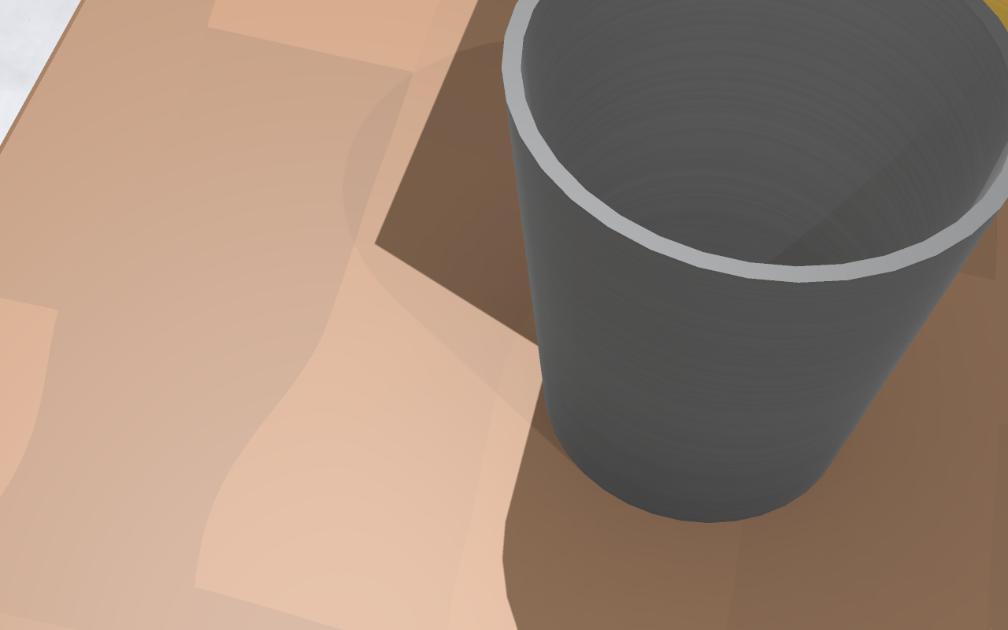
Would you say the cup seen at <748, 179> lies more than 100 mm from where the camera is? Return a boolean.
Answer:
true
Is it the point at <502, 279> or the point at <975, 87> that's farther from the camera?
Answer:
point at <502, 279>
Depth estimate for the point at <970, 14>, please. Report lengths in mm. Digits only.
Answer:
308
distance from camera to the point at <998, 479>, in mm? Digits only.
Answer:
355
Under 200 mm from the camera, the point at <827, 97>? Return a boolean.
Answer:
false
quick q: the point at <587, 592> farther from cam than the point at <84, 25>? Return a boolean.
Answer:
false
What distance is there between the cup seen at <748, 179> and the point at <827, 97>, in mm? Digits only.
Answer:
26
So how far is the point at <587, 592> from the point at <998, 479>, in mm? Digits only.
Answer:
83
